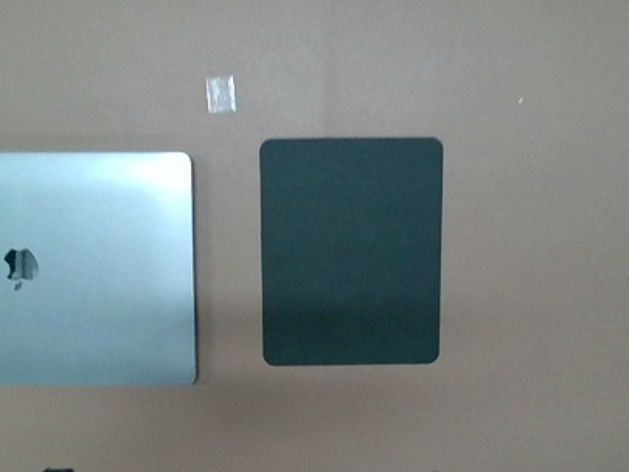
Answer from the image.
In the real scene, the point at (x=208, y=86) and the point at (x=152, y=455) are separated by 34.6 centimeters, point to point.
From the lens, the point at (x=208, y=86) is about 52.9 centimeters away.
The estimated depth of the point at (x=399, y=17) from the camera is 53.2 centimeters.
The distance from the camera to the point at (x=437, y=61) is 53.7 centimeters.
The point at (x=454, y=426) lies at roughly 56.9 centimeters from the camera.
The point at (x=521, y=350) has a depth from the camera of 56.5 centimeters.
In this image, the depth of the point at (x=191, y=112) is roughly 53.1 centimeters.
